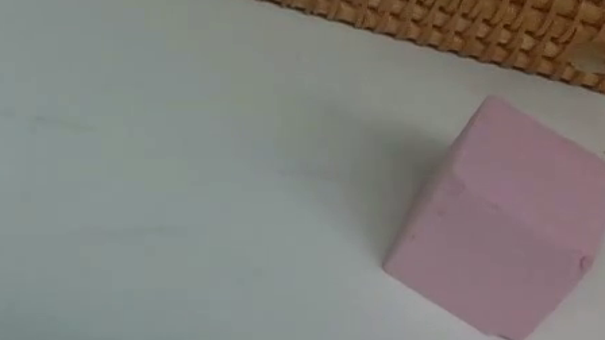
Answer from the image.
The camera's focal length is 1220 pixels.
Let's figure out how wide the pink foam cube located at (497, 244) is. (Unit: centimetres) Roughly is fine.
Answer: The true width of the pink foam cube located at (497, 244) is 4cm.
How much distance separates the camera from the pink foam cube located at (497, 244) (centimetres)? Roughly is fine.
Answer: The estimated depth of the pink foam cube located at (497, 244) from the camera is 26cm.
